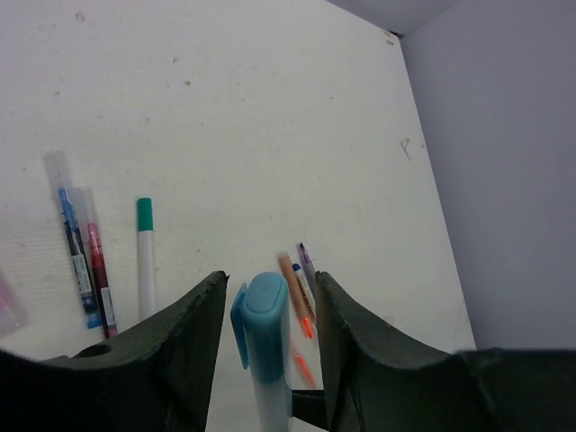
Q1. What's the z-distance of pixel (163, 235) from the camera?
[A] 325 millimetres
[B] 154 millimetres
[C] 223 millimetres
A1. [A] 325 millimetres

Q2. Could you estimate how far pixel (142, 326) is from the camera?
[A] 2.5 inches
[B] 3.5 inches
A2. [B] 3.5 inches

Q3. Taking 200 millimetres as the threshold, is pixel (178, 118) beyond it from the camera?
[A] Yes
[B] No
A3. [A] Yes

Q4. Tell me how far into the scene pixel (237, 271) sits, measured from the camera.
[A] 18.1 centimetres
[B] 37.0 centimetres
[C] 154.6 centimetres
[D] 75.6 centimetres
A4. [B] 37.0 centimetres

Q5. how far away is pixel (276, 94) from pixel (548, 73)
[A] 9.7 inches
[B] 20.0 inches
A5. [B] 20.0 inches

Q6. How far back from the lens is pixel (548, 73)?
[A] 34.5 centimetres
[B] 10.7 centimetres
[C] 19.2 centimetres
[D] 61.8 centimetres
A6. [D] 61.8 centimetres

